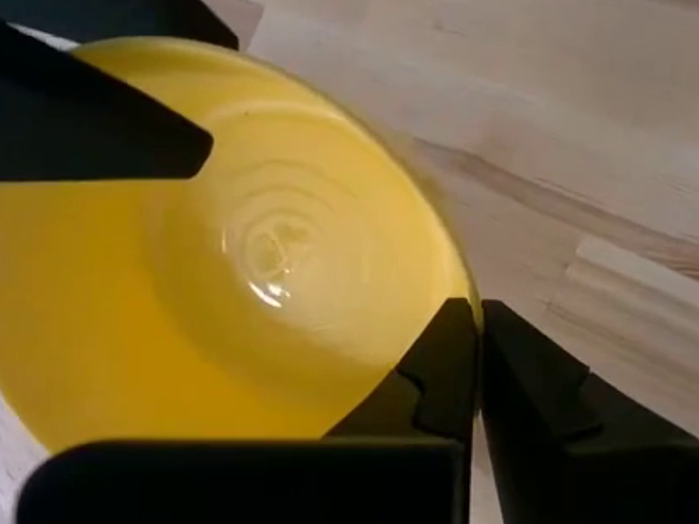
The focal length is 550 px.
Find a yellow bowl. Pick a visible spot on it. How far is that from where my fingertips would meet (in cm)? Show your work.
Where the fingertips would meet: at (482, 334), depth ≈ 11.0 cm
Yellow bowl: at (198, 308), depth ≈ 15.3 cm
Forward = object depth - fingertip depth = 15.3 - 11.0 = 4.3 cm
Right of the fingertips ≈ -7.5 cm
Down from the fingertips ≈ 0.1 cm
Straight-line distance = sqrt(forward^2 + right^2 + down^2) = sqrt(4.3^2 + (-7.5)^2 + 0.1^2) = 8.6 cm
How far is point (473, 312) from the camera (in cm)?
9.8
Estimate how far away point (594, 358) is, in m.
0.21
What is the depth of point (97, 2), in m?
0.12
